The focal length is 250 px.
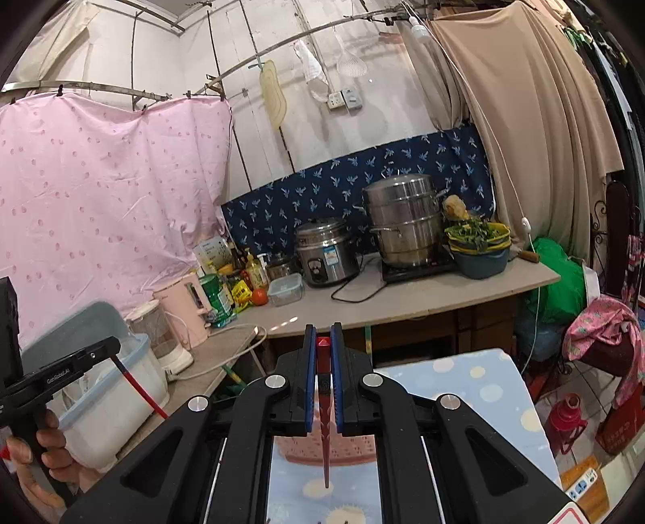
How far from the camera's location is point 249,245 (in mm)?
1404

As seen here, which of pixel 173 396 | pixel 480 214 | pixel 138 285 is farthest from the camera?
pixel 480 214

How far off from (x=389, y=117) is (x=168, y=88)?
1296 mm

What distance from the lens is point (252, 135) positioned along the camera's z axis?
1.261 meters

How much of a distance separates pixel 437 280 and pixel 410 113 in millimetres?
897

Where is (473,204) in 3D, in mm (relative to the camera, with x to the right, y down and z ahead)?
(678, -303, 966)

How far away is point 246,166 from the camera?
1.332 metres

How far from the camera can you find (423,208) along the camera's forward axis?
0.797 meters

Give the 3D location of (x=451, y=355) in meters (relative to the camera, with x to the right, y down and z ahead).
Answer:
(0.523, 0.346, 0.890)

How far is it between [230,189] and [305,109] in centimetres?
65.1

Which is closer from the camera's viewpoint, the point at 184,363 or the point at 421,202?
the point at 184,363

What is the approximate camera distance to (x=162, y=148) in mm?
920

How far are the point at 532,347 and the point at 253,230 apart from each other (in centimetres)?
152.2

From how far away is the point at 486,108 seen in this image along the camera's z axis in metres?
0.741

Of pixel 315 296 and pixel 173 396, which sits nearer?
pixel 173 396

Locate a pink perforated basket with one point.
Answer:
(319, 450)

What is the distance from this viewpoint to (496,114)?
728 mm

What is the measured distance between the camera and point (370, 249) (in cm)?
129.5
